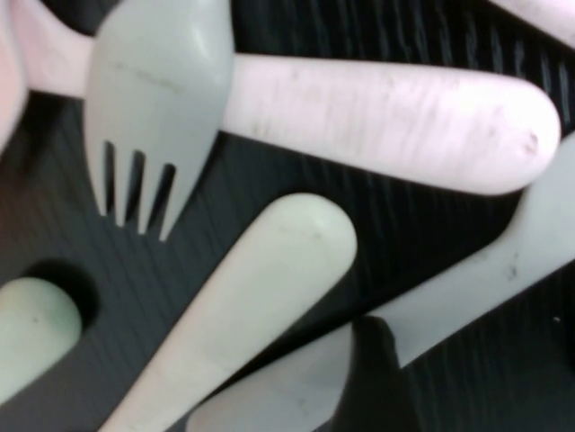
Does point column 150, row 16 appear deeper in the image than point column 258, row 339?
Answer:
nope
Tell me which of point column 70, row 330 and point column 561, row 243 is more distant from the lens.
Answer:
point column 70, row 330
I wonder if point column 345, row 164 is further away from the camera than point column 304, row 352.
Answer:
nope
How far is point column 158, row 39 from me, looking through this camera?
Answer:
114 millimetres
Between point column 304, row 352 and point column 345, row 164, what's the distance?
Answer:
52 millimetres
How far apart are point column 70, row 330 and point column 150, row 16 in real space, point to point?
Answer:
88 millimetres
